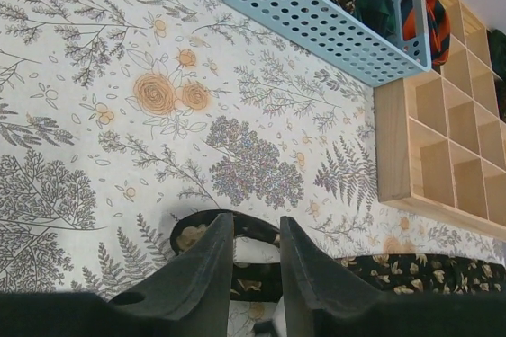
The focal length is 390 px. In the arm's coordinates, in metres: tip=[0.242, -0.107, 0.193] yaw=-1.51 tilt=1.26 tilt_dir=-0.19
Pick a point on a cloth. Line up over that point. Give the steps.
Cloth: pixel (406, 273)
Spot straight below the gripper: (110, 256)
Offset right in the picture ≈ 0.388 m
Offset up in the picture ≈ -0.001 m
Picture right, in the arm's axes = (cos(yaw), sin(yaw)) = (cos(-1.51), sin(-1.51)) = (0.061, -0.998)
Picture up, in the arm's axes = (-sin(yaw), cos(yaw)) = (0.998, 0.061)
Move = offset right × picture right + offset up × picture up = 0.388 × (0.061, -0.998) + (-0.001) × (0.998, 0.061) = (0.023, -0.387) m
Goal = tip + move = (0.242, -0.107) + (0.023, -0.387) = (0.265, -0.494) m
Length of the move = √(0.023² + (-0.387)²) = 0.388 m
Already lined up (within 0.02 m)? 0.388 ≥ 0.02, so no
